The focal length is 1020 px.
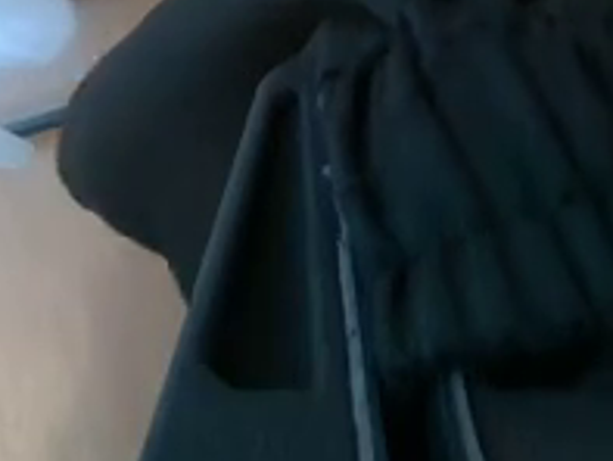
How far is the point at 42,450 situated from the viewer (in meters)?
1.216

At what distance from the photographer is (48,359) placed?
1.219 metres

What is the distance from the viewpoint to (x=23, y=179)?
122.8 cm

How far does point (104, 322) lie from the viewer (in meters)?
1.226
